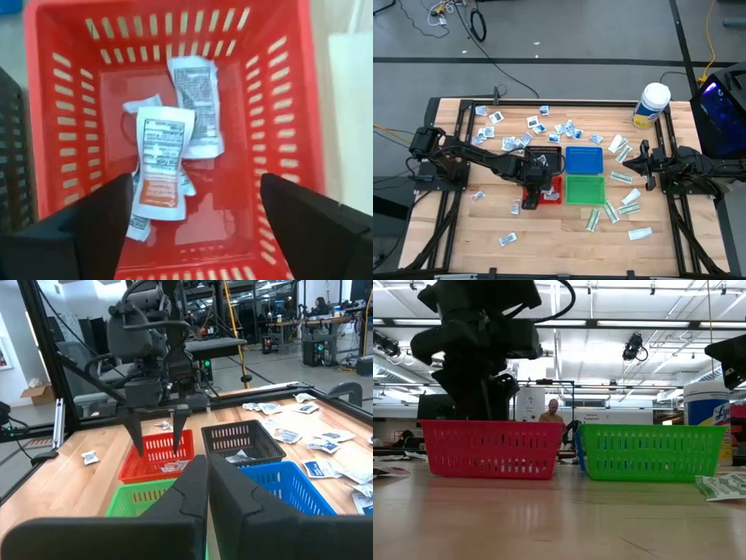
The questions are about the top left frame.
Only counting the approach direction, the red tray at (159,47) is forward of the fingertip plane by 5 cm.
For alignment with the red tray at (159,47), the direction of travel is left.
